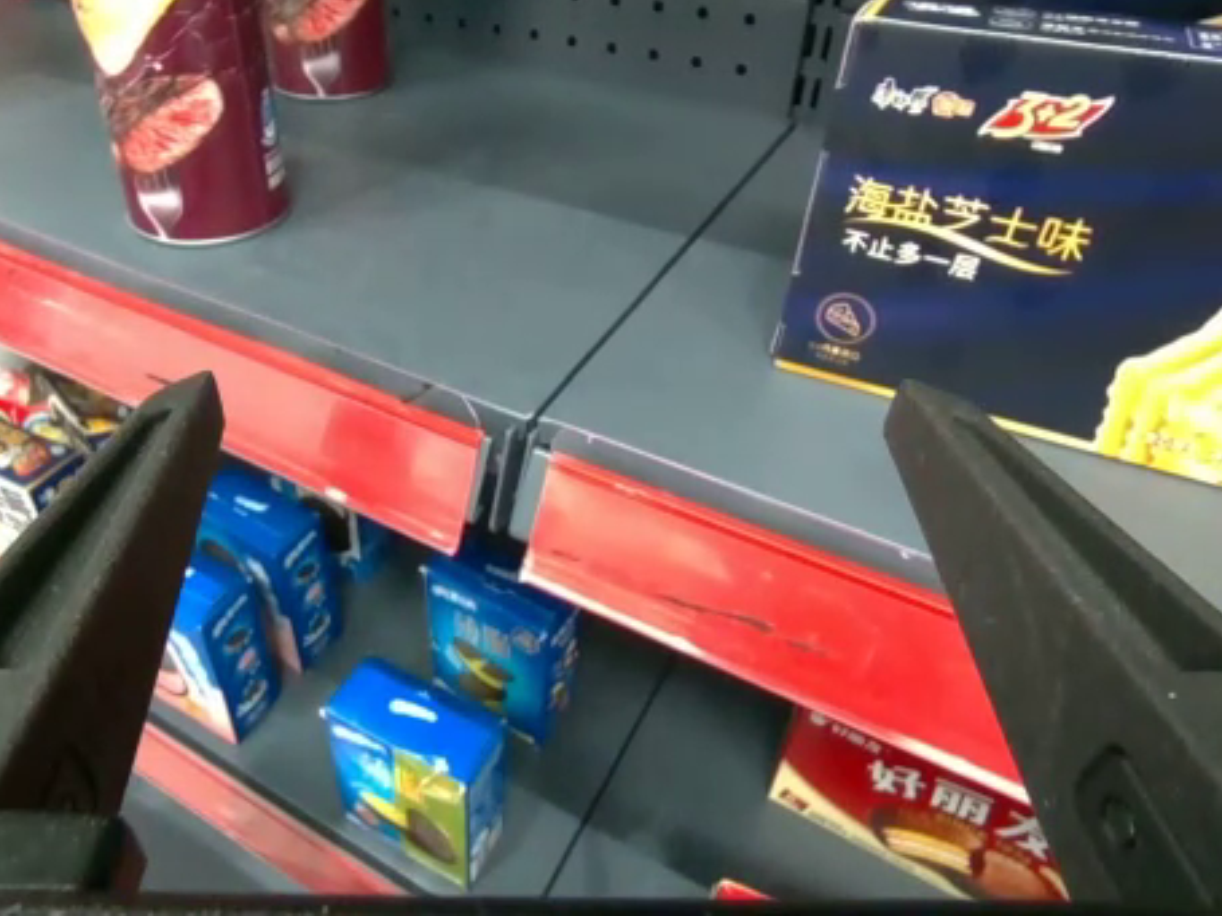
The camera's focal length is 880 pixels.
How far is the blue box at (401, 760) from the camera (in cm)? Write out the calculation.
Actual span ≈ 12.5 cm
Edge pixels: (325, 720), (501, 813)
Span in the image = sqrt((501 - 325)^2 + (813 - 720)^2) = 199 px
Depth = focal length * actual span / span in the image = 880 * 12.5 / 199 = 55.3 cm
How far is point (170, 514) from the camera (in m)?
0.103
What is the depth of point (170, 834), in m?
0.664
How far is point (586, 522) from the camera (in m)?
0.269
